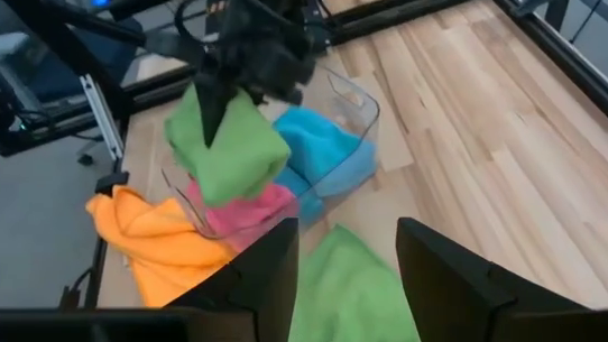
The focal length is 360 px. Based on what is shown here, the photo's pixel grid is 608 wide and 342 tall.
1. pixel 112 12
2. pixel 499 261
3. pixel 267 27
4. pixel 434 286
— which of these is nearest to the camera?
pixel 434 286

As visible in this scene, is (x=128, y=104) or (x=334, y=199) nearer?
(x=334, y=199)

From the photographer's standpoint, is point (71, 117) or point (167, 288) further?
point (71, 117)

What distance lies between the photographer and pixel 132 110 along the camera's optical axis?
2.380 ft

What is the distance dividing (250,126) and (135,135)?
40.7cm

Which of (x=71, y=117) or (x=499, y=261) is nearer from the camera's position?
(x=499, y=261)

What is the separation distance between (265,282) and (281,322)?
0.054 feet

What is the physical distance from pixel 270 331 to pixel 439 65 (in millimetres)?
600

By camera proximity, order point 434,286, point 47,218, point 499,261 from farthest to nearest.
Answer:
point 47,218 → point 499,261 → point 434,286

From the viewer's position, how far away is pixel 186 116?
1.363 ft

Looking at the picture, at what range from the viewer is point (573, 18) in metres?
1.682

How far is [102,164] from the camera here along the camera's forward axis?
1953 millimetres

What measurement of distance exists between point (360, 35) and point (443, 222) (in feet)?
1.335

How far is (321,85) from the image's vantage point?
2.070 ft

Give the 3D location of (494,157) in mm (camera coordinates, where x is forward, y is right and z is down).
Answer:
(465, 250, -18)

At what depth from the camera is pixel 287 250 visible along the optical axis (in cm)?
8.2

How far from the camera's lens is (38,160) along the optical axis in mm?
2119

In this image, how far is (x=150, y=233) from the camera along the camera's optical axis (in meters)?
0.502

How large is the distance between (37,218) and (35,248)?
7.32 inches

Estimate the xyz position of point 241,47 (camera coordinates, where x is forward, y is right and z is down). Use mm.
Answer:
(362, -61, -122)

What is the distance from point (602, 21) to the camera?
1.626 metres

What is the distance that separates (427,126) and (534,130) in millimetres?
138

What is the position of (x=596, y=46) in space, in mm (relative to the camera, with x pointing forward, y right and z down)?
(1556, 1307, -557)
